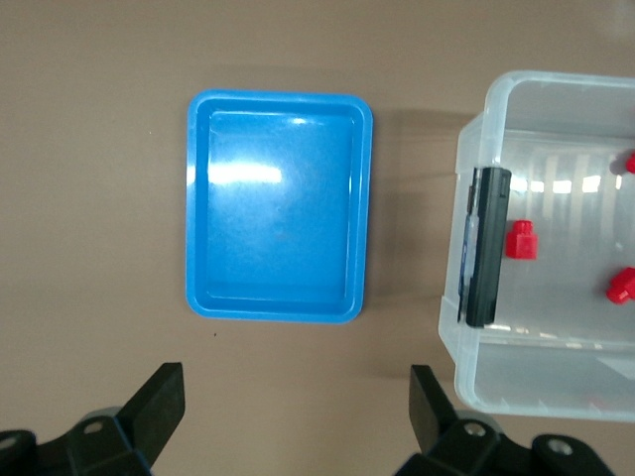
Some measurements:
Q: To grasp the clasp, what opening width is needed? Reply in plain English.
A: Edge to edge, the clasp spans 4.3 cm.
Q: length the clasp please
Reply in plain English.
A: The longest visible dimension of the clasp is 17.7 cm.
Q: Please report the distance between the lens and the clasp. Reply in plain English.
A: By my estimate, the clasp is 41.8 cm from the camera.
